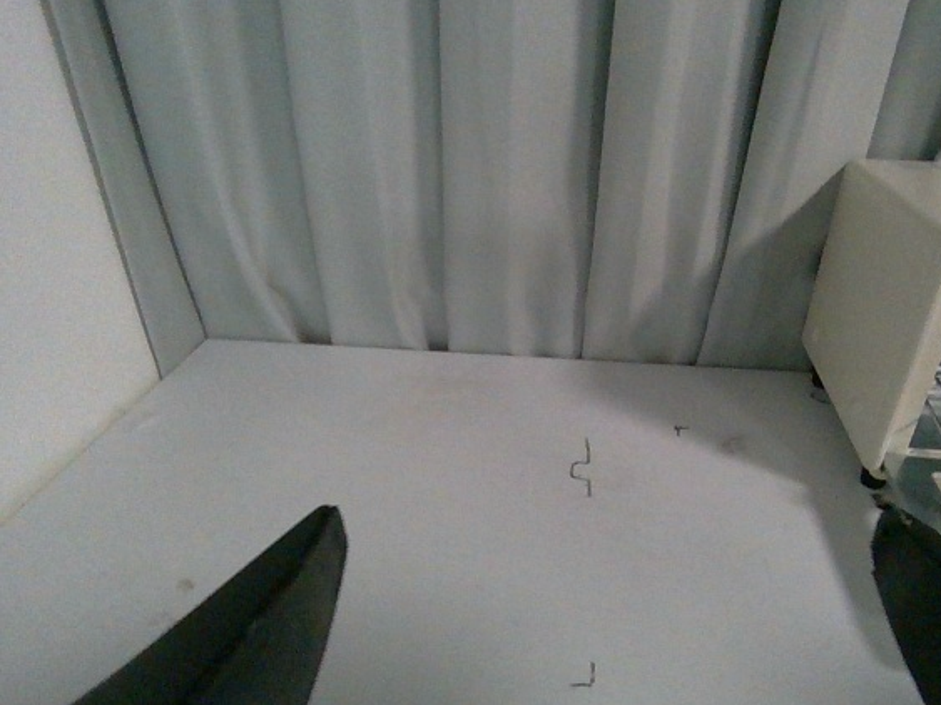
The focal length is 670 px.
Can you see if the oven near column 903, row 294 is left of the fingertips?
No.
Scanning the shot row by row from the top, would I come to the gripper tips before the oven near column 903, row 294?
No.
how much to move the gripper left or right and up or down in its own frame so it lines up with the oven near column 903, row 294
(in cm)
Right 23 centimetres and down 11 centimetres.
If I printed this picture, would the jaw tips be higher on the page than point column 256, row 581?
Yes.
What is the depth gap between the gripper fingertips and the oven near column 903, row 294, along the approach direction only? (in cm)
32 centimetres.
